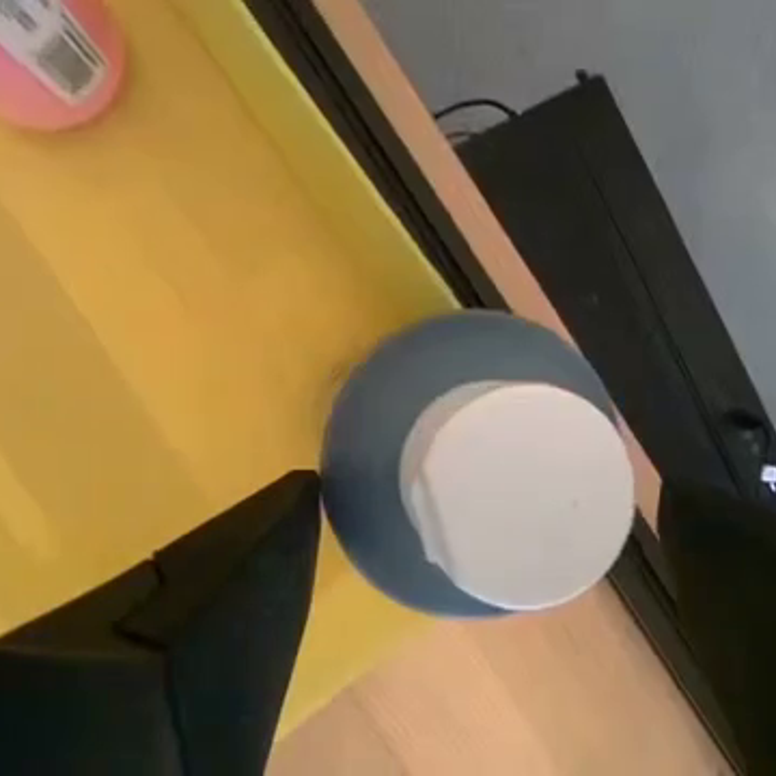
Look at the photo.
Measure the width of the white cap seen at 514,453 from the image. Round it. 3 centimetres
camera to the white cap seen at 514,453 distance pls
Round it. 8 centimetres
